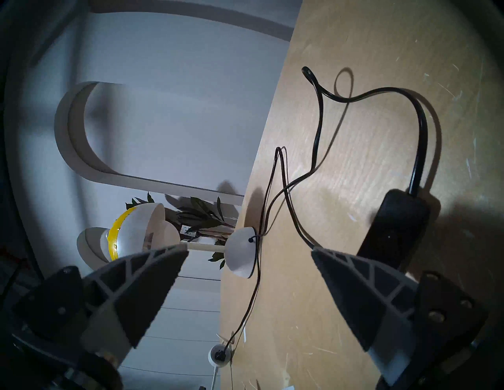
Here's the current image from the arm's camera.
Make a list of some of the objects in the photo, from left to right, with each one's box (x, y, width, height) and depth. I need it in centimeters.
- white desk lamp: [78, 203, 178, 75]; 34.0 cm
- green leafy plant: [126, 192, 108, 77]; 159.4 cm
- white round device: [208, 344, 23, 24]; 46.5 cm
- black cable: [234, 66, 194, 268]; 9.4 cm
- black power adapter: [357, 189, 73, 80]; 9.6 cm

